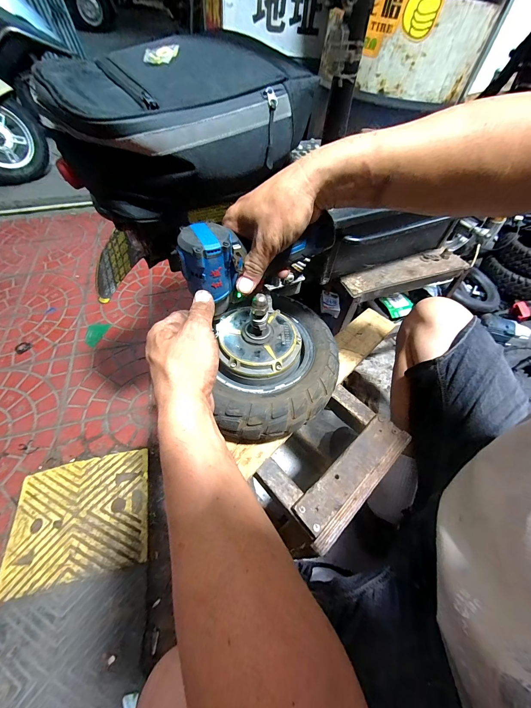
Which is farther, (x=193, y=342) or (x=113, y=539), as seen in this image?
(x=113, y=539)

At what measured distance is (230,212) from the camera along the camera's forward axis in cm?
30.2

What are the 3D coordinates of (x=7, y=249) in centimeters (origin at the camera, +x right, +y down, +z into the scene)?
(-117.9, -47.6, 126.6)

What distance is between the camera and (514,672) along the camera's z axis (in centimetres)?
17.5

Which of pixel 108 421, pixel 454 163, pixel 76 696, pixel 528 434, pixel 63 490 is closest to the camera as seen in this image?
pixel 454 163

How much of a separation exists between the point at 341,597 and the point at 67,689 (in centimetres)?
56.0

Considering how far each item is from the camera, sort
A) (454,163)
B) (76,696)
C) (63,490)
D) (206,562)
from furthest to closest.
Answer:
1. (63,490)
2. (76,696)
3. (454,163)
4. (206,562)

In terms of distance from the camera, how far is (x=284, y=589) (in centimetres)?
17.0

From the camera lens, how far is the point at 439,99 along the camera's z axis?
1.02 metres

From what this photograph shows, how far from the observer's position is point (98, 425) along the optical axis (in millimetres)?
776

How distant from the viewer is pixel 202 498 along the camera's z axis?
18.7cm

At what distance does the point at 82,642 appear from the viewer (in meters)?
0.51

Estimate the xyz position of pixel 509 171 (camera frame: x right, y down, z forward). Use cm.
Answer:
(21.1, -15.8, 23.9)

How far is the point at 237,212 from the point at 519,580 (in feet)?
1.35

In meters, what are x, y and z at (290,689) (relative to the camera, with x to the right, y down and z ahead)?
(0.012, 0.161, 0.133)

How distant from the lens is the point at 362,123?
101.6 cm

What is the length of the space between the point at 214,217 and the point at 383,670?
0.51 metres

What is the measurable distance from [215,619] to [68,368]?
0.96 metres

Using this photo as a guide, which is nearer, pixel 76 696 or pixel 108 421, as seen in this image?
pixel 76 696

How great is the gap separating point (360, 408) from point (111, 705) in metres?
0.65

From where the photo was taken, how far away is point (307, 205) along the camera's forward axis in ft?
0.89

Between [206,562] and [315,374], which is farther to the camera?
[315,374]

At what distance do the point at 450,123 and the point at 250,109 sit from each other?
0.20 m
